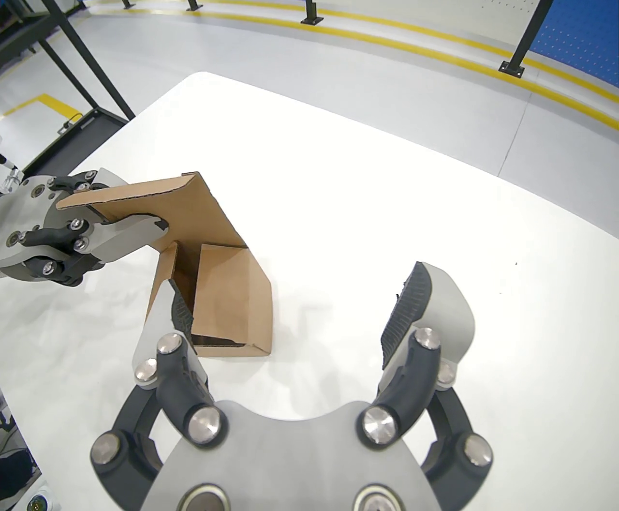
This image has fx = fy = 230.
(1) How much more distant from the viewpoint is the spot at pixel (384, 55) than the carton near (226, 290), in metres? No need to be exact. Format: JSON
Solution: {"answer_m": 1.28}
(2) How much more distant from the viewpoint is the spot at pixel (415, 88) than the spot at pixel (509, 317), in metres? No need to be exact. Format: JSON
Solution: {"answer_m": 1.07}
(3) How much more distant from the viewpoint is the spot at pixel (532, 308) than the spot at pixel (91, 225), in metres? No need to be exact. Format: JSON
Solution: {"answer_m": 0.08}
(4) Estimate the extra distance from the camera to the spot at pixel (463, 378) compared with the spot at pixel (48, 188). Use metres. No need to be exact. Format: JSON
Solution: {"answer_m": 0.05}
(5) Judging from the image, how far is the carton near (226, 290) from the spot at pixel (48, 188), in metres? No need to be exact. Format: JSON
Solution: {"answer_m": 0.14}
